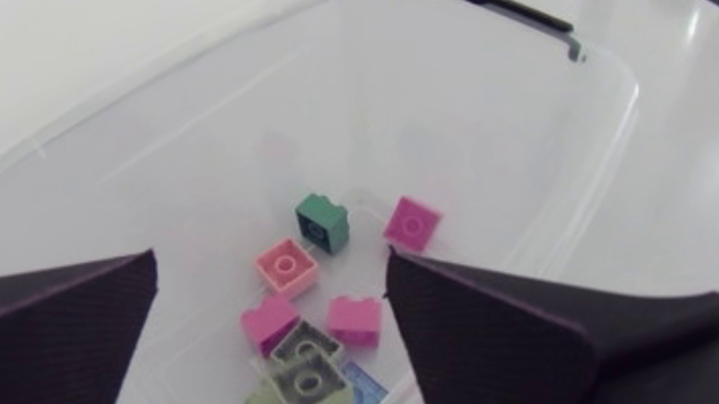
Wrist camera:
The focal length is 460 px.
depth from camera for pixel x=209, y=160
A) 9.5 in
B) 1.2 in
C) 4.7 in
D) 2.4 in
A
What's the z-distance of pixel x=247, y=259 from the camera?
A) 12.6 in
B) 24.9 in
A
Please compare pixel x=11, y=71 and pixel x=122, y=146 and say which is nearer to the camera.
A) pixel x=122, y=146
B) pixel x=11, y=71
A
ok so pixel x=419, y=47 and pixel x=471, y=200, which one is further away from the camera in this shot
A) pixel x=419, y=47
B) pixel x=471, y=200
B
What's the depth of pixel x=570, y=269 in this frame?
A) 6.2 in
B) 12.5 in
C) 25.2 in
B
